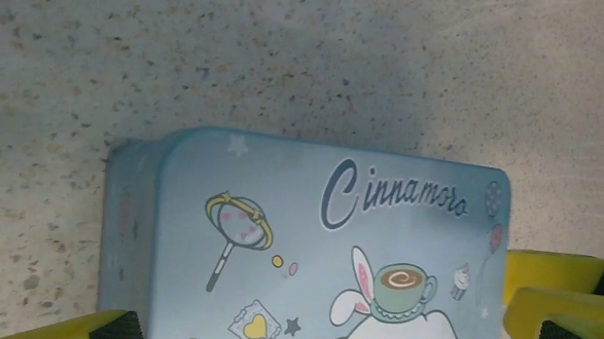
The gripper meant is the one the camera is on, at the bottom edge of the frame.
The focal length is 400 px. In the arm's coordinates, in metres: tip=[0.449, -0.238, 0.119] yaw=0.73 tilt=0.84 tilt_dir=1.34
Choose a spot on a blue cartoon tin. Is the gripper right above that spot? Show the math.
Blue cartoon tin: pixel (312, 285)
Going straight down, the gripper lands at: (270, 304)
Error right in the picture ≈ 0.015 m
Error up in the picture ≈ 0.003 m
Picture right, in the arm's axes = (cos(yaw), sin(yaw)) = (cos(0.73), sin(0.73)) = (0.745, 0.667)
Picture up, in the arm's axes = (-sin(yaw), cos(yaw)) = (-0.667, 0.745)
Move = error right × picture right + error up × picture up = 0.015 × (0.745, 0.667) + 0.003 × (-0.667, 0.745) = (0.009, 0.012) m
Goal = tip + move = (0.449, -0.238) + (0.009, 0.012) = (0.458, -0.226) m
Distance to move = √(0.009² + 0.012²) = 0.015 m
Lined up (within 0.02 m)? 0.015 < 0.02, so yes
